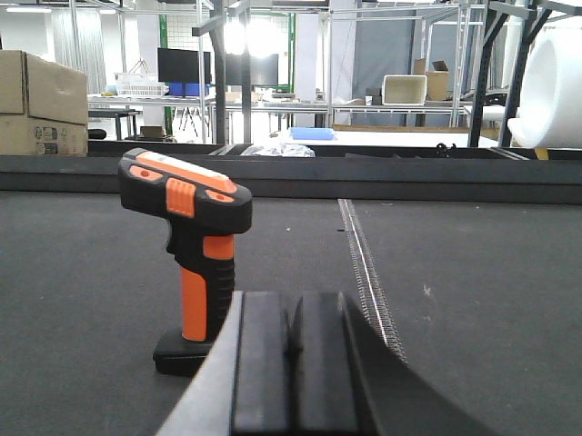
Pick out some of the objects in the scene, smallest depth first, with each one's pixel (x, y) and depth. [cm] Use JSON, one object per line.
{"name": "orange black barcode scanner", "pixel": [204, 209], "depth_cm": 33.3}
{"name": "brown cardboard box", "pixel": [44, 104], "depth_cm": 101.5}
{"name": "white plastic roll", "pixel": [550, 113], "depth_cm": 129.6}

